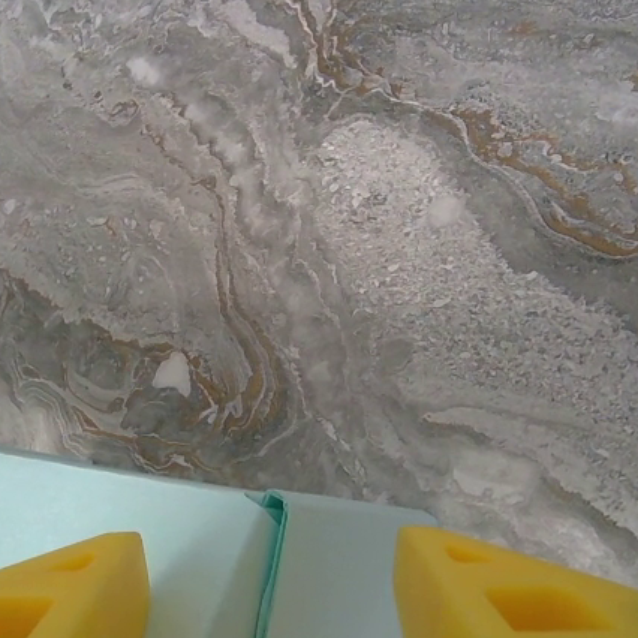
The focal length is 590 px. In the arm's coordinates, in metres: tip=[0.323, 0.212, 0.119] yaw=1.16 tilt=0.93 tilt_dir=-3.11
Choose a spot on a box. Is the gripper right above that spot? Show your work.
Box: at (9, 508)
Going straight down, the gripper lands at: (283, 557)
Offset right in the image ≈ -0.061 m
Offset up in the image ≈ 0.010 m
Image right, in the arm's axes = (cos(yaw), sin(yaw)) = (cos(1.16), sin(1.16)) = (0.399, 0.917)
Image up, in the arm's axes = (-sin(yaw), cos(yaw)) = (-0.917, 0.399)
Move = offset right · image right + offset up · image up = -0.061 · (0.399, 0.917) + 0.010 · (-0.917, 0.399) = (-0.034, -0.052) m
Goal = tip + move = (0.323, 0.212) + (-0.034, -0.052) = (0.289, 0.160) m
Distance to move = √((-0.034)² + (-0.052)²) = 0.062 m
Lined up (within 0.02 m)? 0.062 ≥ 0.02, so no
